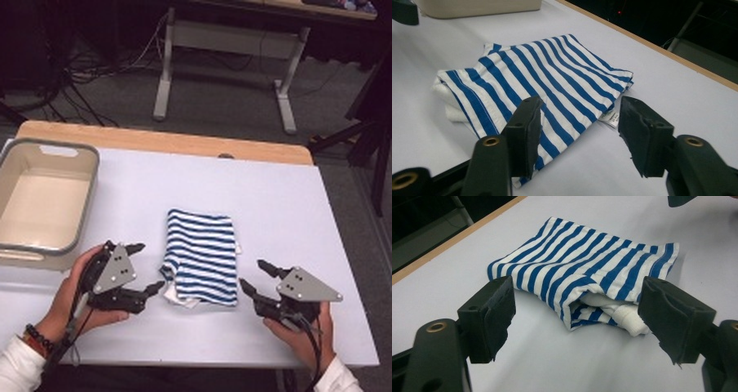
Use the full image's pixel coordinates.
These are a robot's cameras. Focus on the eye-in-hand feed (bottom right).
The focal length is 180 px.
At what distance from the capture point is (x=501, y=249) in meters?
0.32

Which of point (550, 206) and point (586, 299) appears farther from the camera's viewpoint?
point (550, 206)

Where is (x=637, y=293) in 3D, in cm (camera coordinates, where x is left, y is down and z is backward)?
(-6.2, 0.0, -15.1)

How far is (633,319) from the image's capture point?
145 mm

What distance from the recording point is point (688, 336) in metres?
0.07

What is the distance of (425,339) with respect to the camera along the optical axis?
6.1cm

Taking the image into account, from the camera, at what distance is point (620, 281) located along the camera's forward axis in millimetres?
167

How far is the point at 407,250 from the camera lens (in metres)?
1.36

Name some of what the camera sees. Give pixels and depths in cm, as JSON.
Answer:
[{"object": "cloth", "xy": [588, 261], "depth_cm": 20.1}]

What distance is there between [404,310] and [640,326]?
0.32 m

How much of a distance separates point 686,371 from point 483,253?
0.34 metres

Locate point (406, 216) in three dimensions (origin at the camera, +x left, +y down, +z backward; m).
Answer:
(1.218, -0.599, -1.352)

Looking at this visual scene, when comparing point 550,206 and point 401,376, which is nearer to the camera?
point 401,376

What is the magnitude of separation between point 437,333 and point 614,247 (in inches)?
8.39

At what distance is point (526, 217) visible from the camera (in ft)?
1.31

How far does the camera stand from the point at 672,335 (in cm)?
7.9

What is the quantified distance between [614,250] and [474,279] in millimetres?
211

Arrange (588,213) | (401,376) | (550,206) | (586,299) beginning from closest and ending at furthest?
(401,376), (586,299), (588,213), (550,206)
